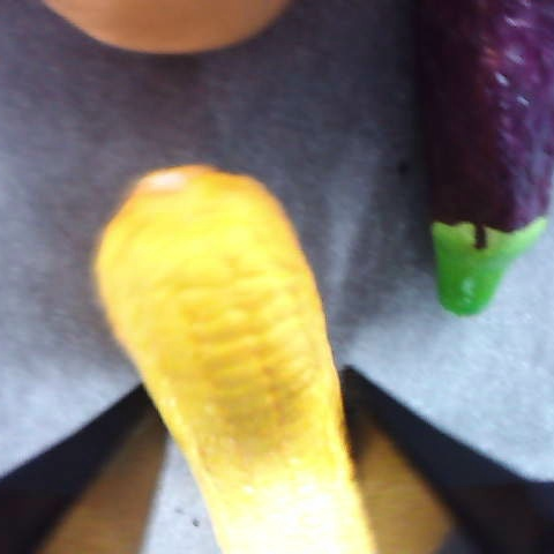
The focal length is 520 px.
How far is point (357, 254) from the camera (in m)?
0.143
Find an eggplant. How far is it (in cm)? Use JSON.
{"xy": [496, 128], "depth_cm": 11.1}
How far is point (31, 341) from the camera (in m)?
0.128
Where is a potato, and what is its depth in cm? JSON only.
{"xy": [169, 23], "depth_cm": 8.6}
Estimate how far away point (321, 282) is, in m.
0.143
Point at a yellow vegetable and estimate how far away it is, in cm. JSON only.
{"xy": [226, 359], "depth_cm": 10.1}
